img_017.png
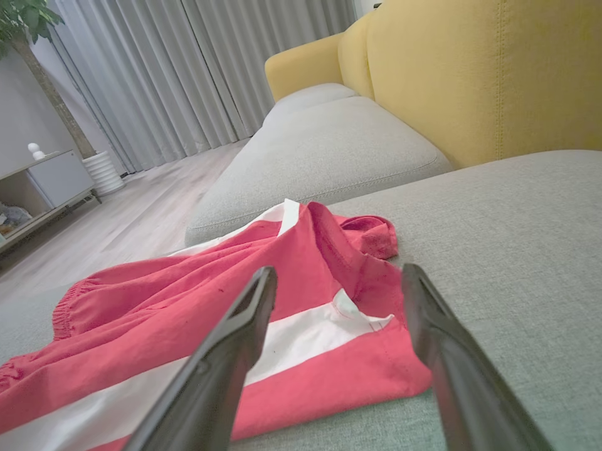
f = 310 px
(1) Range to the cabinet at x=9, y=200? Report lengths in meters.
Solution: Maybe 2.37 metres.
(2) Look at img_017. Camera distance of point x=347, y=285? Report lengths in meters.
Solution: 0.19 metres from the camera.
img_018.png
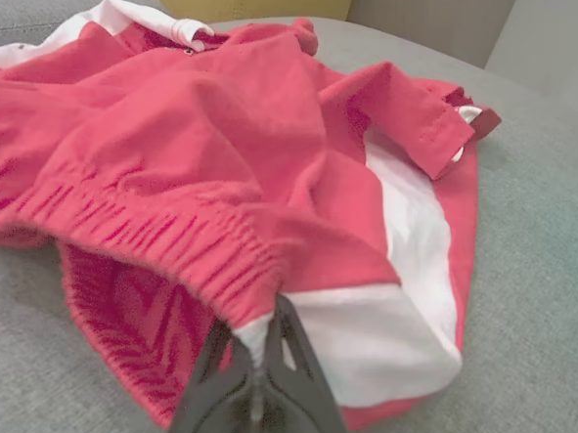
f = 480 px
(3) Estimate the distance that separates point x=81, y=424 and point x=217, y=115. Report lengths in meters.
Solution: Roughly 0.10 metres.
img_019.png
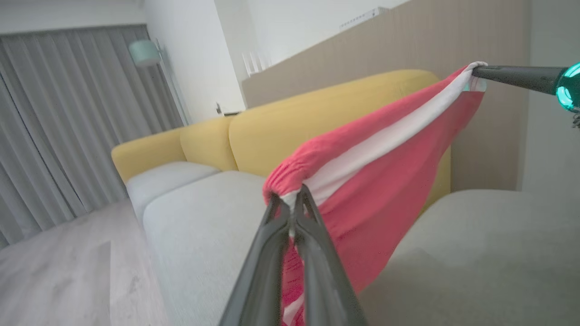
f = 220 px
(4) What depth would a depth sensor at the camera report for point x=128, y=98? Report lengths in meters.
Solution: 2.70 metres.
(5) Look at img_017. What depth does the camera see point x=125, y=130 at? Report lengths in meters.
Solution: Somewhere near 3.63 metres.
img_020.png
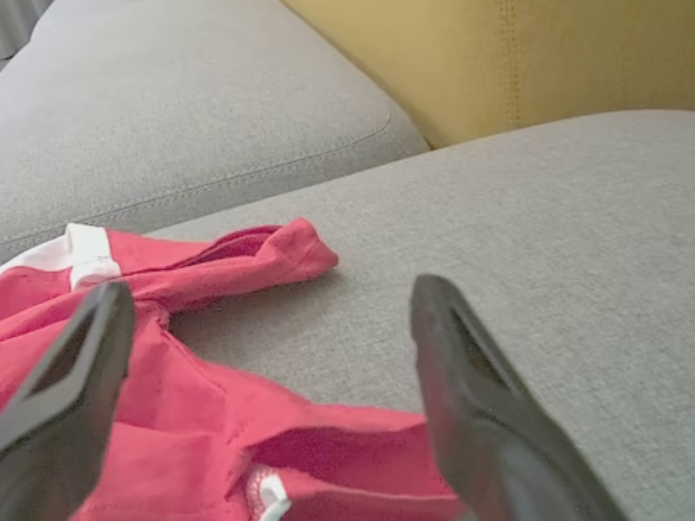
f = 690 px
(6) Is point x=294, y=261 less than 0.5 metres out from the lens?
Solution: Yes.
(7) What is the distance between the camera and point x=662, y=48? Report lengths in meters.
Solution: I'd say 0.58 metres.
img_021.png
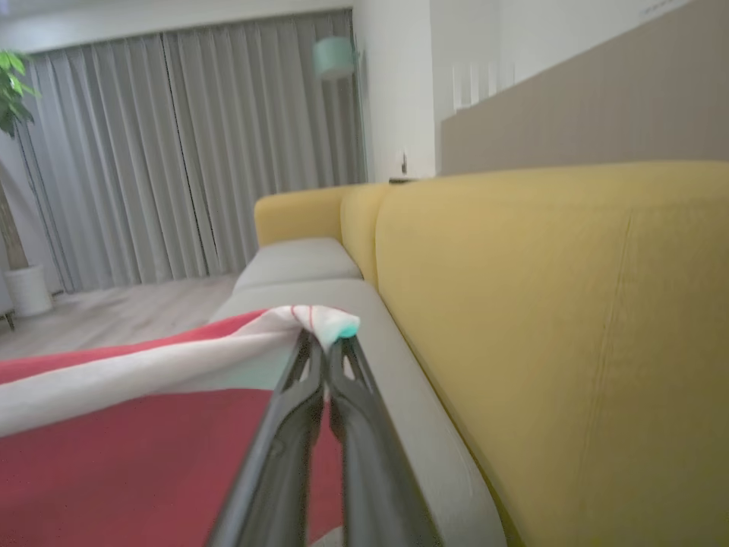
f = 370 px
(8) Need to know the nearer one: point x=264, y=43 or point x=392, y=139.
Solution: It looks like point x=392, y=139 is nearer.
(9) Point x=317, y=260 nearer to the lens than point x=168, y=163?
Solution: Yes.
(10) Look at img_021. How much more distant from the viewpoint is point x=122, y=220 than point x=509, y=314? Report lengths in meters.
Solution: Approximately 2.68 metres.
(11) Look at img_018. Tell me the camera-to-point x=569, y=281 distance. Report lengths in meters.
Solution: It's about 0.23 metres away.
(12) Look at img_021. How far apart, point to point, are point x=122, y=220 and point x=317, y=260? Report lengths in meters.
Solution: Best guess: 2.38 metres.
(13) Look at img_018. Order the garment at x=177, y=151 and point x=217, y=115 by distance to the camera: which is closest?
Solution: the garment at x=177, y=151
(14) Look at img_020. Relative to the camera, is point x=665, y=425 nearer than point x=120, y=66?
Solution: Yes.
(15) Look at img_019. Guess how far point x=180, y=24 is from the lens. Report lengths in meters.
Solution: Roughly 2.00 metres from the viewpoint.
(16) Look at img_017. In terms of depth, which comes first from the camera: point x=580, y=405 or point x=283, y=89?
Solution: Point x=580, y=405 is closer.
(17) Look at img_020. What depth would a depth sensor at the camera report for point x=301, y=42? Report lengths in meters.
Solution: The camera is 0.86 metres from point x=301, y=42.
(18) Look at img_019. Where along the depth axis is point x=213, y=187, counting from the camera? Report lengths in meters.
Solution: 1.06 metres or so.
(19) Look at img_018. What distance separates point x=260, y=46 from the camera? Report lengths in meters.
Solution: Approximately 0.22 metres.
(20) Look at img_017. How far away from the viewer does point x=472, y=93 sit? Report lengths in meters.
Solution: I'd estimate 0.52 metres.
